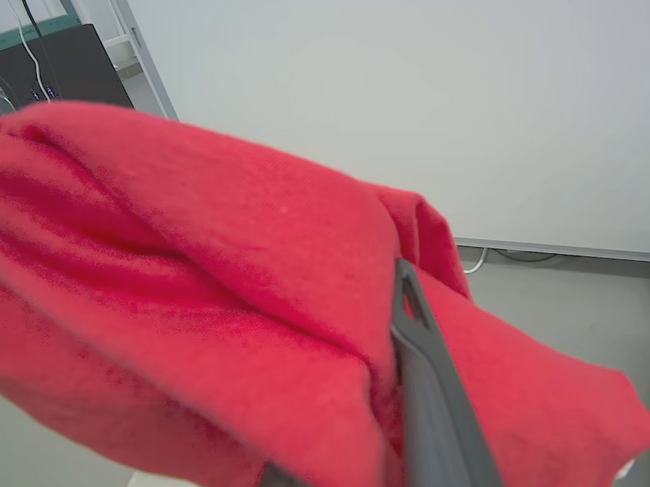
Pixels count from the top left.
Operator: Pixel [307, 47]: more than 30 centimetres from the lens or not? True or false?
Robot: true
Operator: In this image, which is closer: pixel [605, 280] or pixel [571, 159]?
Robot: pixel [571, 159]
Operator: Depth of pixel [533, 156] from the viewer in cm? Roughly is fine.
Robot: 58 centimetres
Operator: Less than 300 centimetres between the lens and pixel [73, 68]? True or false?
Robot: true
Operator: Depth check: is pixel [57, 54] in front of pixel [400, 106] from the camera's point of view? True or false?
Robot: false
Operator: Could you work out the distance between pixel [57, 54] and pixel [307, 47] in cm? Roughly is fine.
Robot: 162 centimetres
